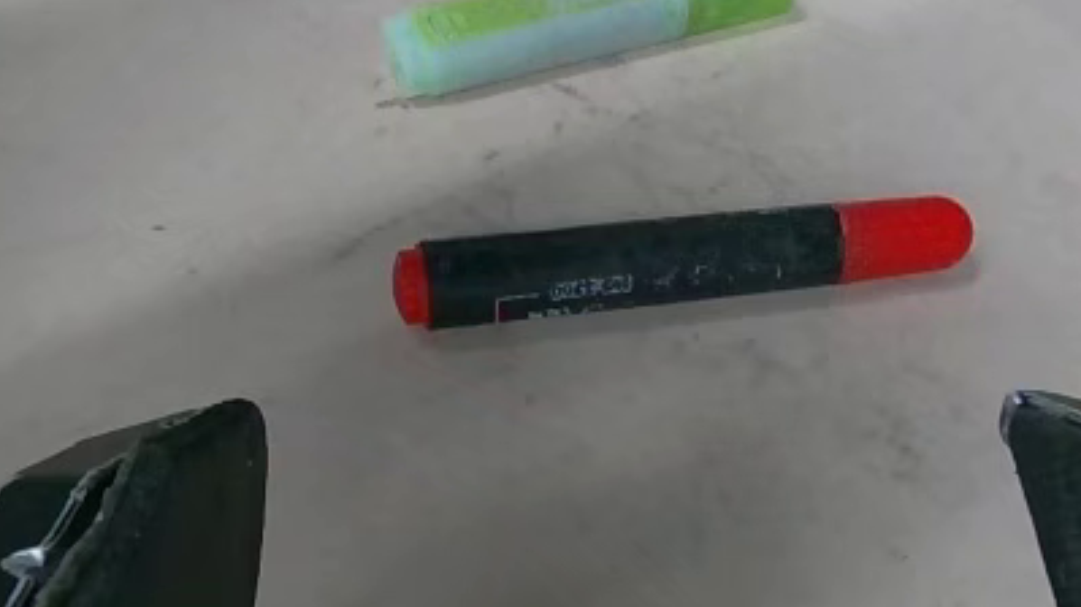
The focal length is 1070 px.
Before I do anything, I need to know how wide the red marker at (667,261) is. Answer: 1.7 centimeters.
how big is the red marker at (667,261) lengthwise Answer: 11.8 centimeters.
